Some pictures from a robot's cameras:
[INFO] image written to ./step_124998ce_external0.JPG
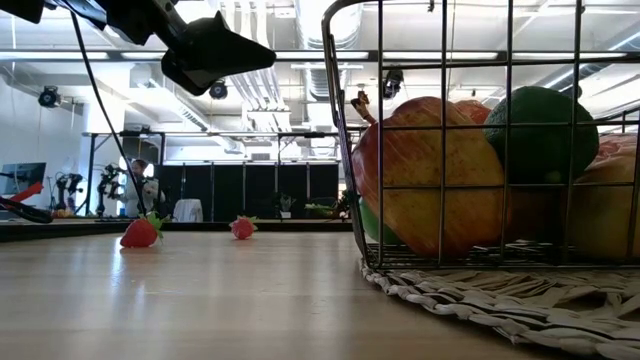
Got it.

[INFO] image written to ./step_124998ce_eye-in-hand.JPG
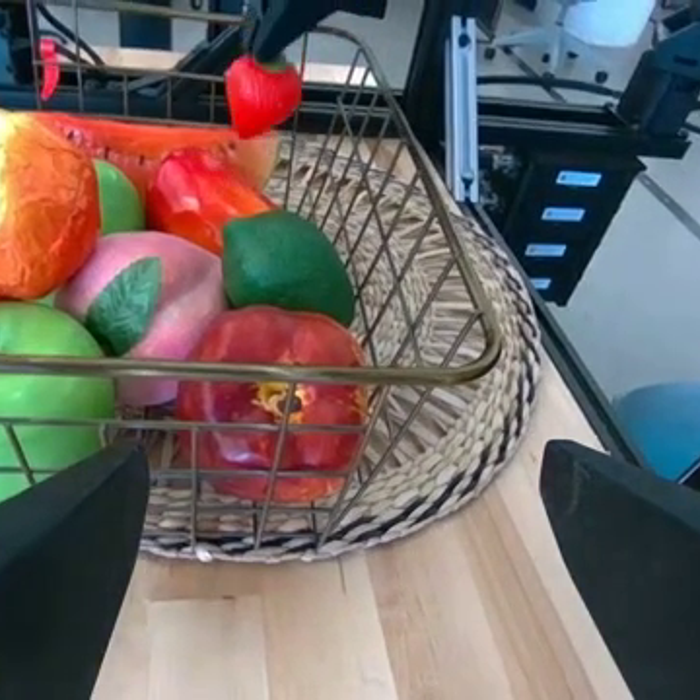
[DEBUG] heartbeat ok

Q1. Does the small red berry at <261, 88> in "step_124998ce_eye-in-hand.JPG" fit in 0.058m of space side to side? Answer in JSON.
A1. {"estimate": true}

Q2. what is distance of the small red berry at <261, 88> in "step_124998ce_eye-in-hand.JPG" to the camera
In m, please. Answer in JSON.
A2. {"estimate_m": 0.317}

